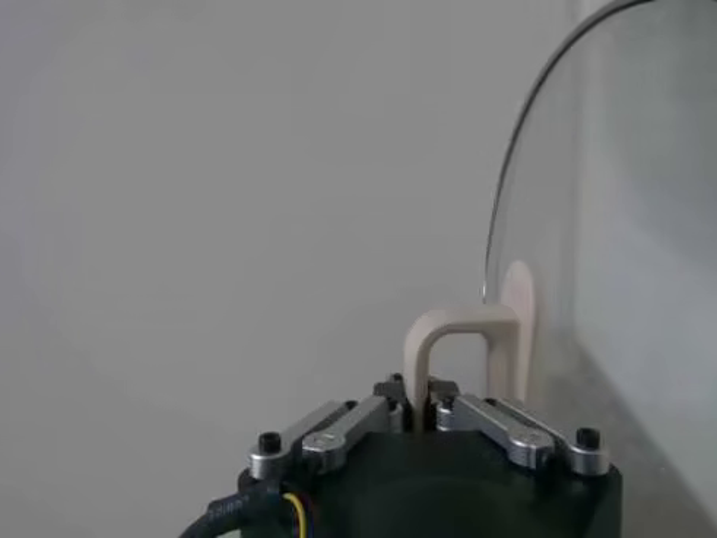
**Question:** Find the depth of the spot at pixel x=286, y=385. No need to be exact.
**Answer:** 63 cm from the camera.

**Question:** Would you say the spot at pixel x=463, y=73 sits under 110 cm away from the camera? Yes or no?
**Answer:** yes

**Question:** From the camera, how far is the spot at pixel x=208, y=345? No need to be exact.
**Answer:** The spot at pixel x=208, y=345 sits about 62 cm away.

